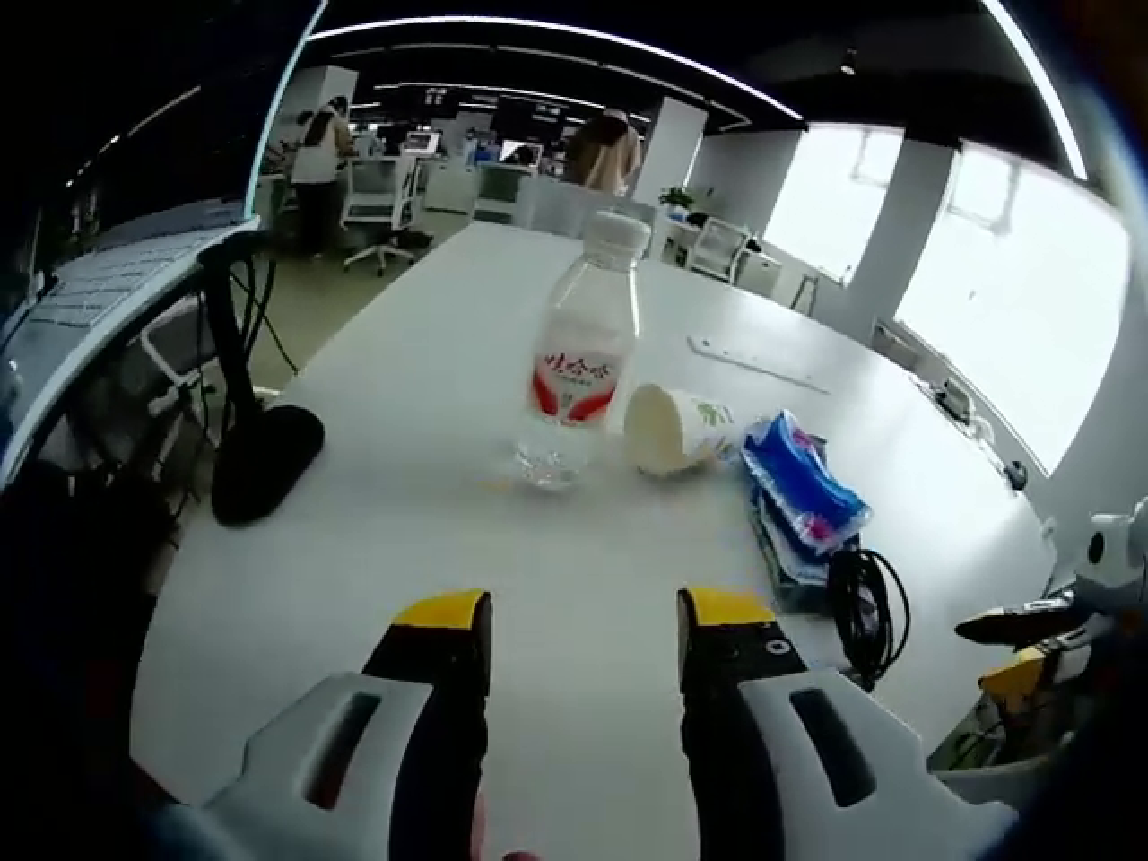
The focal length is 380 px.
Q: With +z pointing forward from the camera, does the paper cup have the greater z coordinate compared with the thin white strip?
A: no
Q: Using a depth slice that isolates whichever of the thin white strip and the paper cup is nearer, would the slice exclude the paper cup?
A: no
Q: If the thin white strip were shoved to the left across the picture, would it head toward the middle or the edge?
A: the middle
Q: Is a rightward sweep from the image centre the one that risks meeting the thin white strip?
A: yes
